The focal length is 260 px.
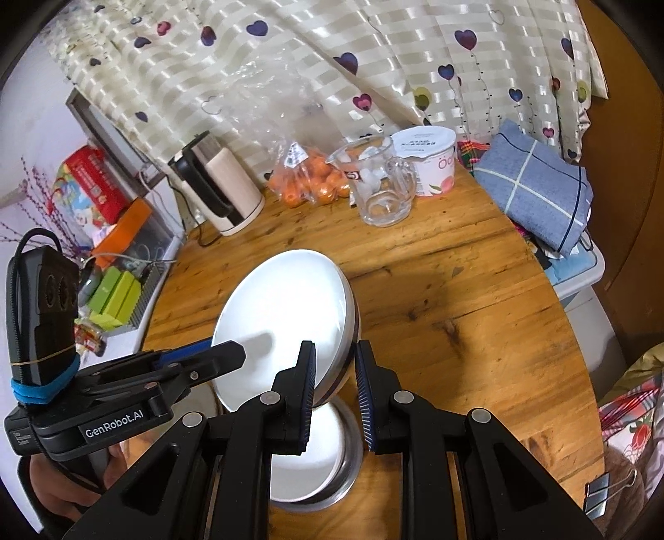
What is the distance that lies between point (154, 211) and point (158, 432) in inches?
29.29

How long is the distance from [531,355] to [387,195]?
26.5cm

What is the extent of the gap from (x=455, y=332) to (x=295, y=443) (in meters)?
0.222

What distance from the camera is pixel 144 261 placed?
67.4 cm

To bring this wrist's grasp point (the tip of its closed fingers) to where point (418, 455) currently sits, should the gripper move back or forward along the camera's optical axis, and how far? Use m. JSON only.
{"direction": "back", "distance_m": 0.076}

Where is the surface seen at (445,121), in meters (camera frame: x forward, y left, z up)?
(0.560, -0.320, 0.450)

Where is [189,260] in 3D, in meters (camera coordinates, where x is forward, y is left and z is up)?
(0.614, 0.384, 0.058)

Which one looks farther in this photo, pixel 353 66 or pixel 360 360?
pixel 353 66

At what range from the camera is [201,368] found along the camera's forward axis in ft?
0.423

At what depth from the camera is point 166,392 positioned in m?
0.096

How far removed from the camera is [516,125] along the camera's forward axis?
1.714 feet

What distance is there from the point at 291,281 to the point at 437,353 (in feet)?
0.533

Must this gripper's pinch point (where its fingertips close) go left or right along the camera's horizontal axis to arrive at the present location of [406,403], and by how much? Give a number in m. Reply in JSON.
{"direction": "right", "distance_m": 0.023}

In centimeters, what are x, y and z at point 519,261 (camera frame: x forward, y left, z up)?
(24.3, -22.4, 2.4)

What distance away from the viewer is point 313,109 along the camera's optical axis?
0.415 meters

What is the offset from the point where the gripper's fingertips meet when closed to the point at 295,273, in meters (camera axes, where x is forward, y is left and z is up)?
(0.046, 0.026, 0.042)

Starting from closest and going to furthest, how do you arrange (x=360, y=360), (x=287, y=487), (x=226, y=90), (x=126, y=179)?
(x=360, y=360) → (x=287, y=487) → (x=226, y=90) → (x=126, y=179)

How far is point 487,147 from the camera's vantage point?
59.7cm

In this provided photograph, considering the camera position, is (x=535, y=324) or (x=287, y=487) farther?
(x=535, y=324)

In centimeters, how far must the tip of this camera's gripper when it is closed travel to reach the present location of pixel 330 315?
3.3

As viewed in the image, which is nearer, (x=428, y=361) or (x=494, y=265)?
(x=428, y=361)

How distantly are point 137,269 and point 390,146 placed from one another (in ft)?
2.610

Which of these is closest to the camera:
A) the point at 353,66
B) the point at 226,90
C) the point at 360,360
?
the point at 360,360

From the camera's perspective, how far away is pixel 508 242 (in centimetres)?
26.3

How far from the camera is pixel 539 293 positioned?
0.211 meters

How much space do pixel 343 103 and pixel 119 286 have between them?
0.790 meters

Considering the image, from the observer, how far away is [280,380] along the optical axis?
9.1 centimetres
